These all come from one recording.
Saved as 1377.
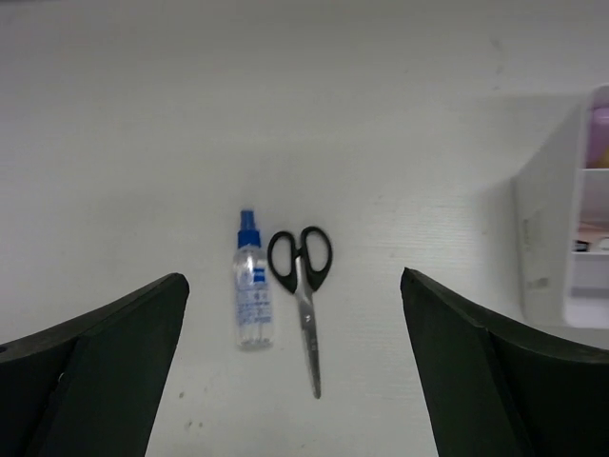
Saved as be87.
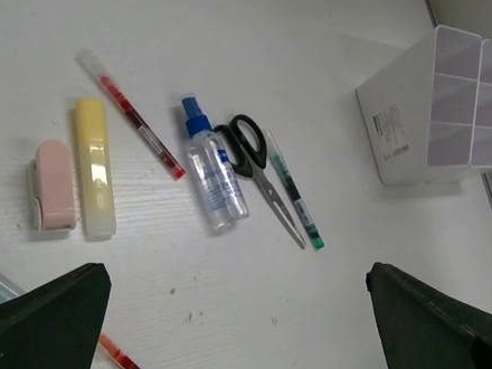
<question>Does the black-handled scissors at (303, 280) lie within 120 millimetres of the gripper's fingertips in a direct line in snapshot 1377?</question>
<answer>no</answer>
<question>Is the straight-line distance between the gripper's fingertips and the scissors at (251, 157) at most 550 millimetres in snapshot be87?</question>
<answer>yes</answer>
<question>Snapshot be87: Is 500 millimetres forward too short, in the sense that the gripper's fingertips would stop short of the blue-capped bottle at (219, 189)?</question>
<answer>no</answer>
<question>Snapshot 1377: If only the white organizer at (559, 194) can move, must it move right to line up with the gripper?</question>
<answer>no</answer>
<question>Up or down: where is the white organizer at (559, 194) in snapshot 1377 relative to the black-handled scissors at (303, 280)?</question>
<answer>up</answer>
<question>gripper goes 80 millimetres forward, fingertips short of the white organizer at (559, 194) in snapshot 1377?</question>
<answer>yes</answer>
